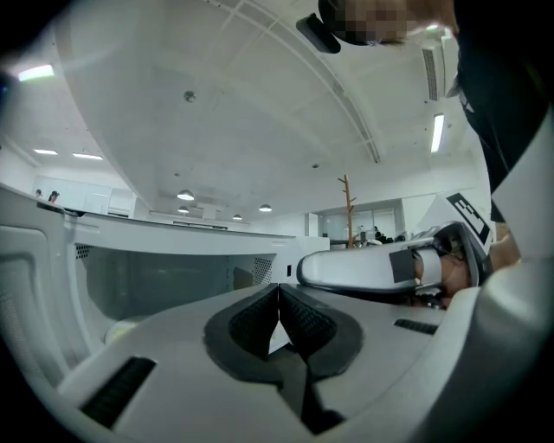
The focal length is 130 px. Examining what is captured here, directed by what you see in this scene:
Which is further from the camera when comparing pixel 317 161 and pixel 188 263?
pixel 317 161

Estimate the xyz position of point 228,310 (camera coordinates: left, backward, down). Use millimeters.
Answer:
(27, -63, 50)

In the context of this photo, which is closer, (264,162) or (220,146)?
(220,146)

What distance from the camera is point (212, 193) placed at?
202.85 inches

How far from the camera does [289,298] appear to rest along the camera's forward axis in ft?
0.293

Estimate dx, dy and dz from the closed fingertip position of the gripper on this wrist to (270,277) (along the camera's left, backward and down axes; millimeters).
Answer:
(19, -121, 51)

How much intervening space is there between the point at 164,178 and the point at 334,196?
5.970m

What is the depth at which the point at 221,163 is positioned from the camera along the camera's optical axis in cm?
359.7

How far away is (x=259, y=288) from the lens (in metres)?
0.095

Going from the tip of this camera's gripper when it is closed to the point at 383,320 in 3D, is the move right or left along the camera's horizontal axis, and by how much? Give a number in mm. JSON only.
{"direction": "right", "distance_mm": 43}

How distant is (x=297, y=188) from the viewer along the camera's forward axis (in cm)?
500.5

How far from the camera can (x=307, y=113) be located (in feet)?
7.306

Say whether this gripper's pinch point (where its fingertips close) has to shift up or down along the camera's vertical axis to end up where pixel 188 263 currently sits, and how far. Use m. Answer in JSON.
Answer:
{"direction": "down", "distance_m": 0.070}

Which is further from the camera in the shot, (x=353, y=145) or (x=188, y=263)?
(x=353, y=145)

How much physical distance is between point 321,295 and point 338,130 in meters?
3.575

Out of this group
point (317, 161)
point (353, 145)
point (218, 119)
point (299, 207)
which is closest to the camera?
point (218, 119)

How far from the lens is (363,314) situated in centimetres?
5.1

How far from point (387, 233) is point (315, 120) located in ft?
13.833

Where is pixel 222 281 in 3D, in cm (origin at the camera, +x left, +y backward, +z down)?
(17.5, -38.2, 19.5)

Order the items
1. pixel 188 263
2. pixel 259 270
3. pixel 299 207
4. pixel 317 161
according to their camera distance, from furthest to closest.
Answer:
pixel 299 207 → pixel 317 161 → pixel 188 263 → pixel 259 270

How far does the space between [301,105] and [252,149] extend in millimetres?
1683

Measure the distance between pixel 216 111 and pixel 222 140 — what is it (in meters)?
0.803

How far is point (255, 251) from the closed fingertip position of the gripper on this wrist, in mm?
94

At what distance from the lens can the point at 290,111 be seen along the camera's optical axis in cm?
219.4

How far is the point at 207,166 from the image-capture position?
359.3 centimetres

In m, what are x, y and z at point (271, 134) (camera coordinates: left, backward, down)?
(0.118, -2.802, -2.081)

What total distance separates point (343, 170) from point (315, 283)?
15.771 ft
